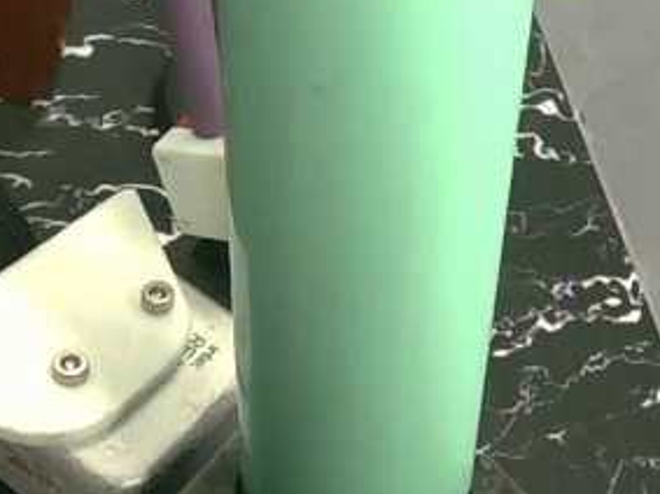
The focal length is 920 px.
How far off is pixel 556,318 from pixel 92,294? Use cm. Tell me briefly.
The Euclidean distance from pixel 92,294 to pixel 556,318 measures 54.4 cm.
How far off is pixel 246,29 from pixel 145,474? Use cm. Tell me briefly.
The Euclidean distance from pixel 145,474 to pixel 246,29 measures 7.8 cm.
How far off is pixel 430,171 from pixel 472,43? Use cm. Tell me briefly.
The Euclidean distance from pixel 472,43 to pixel 430,171 measures 1.3 cm.
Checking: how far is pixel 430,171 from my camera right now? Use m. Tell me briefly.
The z-distance from the camera to pixel 430,171 is 0.093 m.
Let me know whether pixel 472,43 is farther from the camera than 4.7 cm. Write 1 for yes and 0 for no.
1
